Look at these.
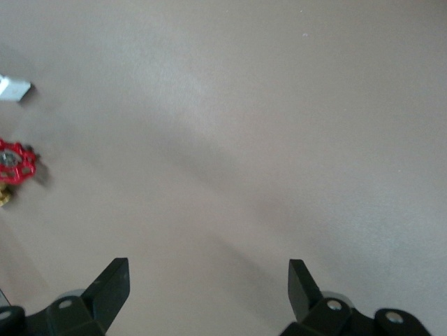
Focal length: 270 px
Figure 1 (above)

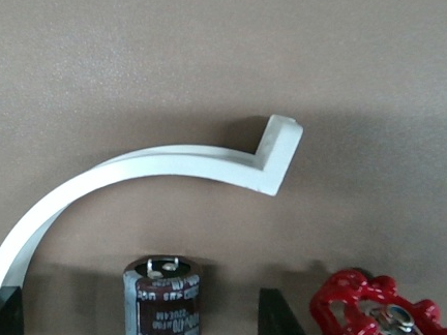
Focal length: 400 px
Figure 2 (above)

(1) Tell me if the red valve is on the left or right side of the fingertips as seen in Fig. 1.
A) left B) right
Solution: A
